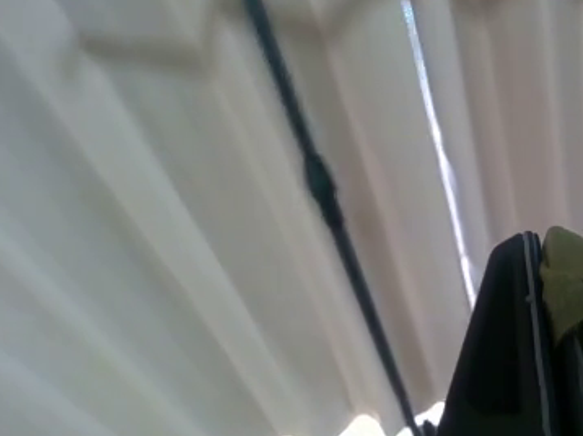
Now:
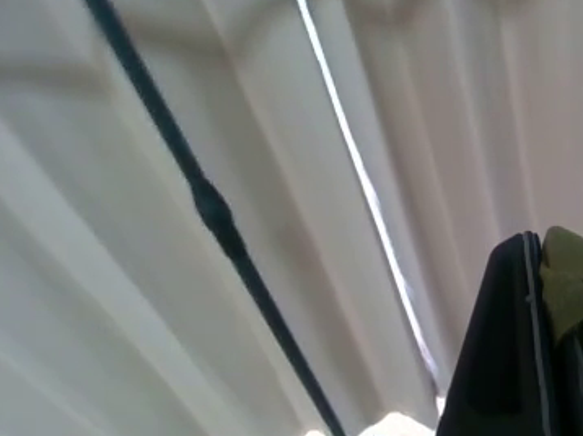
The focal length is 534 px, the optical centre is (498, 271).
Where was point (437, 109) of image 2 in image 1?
[514, 92]
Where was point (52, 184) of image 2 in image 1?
[153, 159]
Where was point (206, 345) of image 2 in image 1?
[274, 323]
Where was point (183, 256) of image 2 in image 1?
[262, 233]
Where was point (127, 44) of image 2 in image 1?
[264, 17]
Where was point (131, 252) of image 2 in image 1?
[215, 229]
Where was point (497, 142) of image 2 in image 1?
[570, 125]
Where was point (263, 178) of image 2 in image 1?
[344, 157]
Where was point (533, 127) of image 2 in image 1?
out of view
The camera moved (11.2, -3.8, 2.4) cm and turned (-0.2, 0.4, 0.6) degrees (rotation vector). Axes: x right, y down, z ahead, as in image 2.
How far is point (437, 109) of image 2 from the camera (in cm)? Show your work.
Match in image 1: (514, 92)
Lens distortion: small
Corrected for the turn = (514, 92) rotated by (0.2, -0.4, -0.6) degrees = (508, 90)
Shift in x = 508 - 437 = 71 px
Pixels from centre = 508 - 498 = 10 px
Depth = (focal length * move right - pixels from centre * move ahead) / shift = (534 * 11.2 - 10 * 2.4) / 71 = (5980.8 - 24) / 71 = 5956.8 / 71 = 83.9 cm
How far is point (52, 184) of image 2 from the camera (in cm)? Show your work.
Match in image 1: (153, 159)
Lens distortion: small
Corrected for the turn = (153, 159) rotated by (0.2, -0.4, -0.6) degrees = (146, 160)
Shift in x = 146 - 52 = 94 px
Pixels from centre = 146 - 498 = -352 px
Depth = (focal length * move right - pixels from centre * move ahead) / shift = (534 * 11.2 - (-352) * 2.4) / 94 = (5980.8 - (-844.8)) / 94 = 6825.6 / 94 = 72.6 cm
